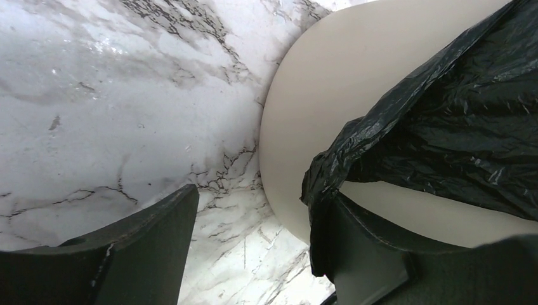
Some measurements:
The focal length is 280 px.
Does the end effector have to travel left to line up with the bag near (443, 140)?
No

